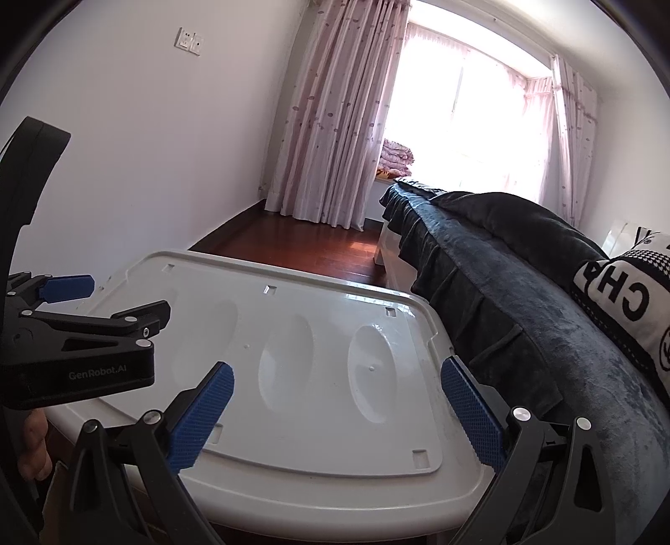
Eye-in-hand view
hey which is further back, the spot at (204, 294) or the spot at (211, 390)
The spot at (204, 294).

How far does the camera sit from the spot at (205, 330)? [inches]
13.2 in.

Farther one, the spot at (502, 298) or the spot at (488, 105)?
The spot at (488, 105).

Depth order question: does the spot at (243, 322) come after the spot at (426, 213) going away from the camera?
No.

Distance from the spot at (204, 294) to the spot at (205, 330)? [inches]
3.6 in.

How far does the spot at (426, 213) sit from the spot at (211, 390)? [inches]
31.8 in.

